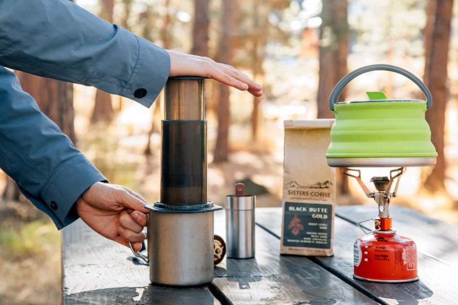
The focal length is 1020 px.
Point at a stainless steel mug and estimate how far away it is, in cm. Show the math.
Location: (179, 248)
Endpoints: (176, 213), (182, 285)
Span in pixels = √((182 - 176)² + (285 - 213)²) = 72 px
Real span ≈ 10.4 cm
Depth = focal length · real span / span in pixels = 1020 · 10.4 / 72 = 147.3 cm
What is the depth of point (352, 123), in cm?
145.1
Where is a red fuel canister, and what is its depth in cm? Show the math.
Location: (385, 257)
Endpoints: (354, 253), (416, 262)
Span in pixels = √((416 - 354)² + (262 - 253)²) = 63 px
Real span ≈ 9.1 cm
Depth = focal length · real span / span in pixels = 1020 · 9.1 / 63 = 147.3 cm
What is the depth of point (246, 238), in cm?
166.9
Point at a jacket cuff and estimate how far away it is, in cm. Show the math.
Location: (147, 74)
Endpoints: (139, 103), (155, 45)
Span in pixels = √((155 - 139)² + (103 - 45)²) = 60 px
Real span ≈ 8.4 cm
Depth = focal length · real span / span in pixels = 1020 · 8.4 / 60 = 142.8 cm
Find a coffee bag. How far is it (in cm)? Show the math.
Location: (308, 189)
Endpoints: (308, 120), (308, 254)
Span in pixels = 254 - 120 = 134 px
Real span ≈ 21.9 cm
Depth = focal length · real span / span in pixels = 1020 · 21.9 / 134 = 166.7 cm
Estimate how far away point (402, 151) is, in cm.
141.4
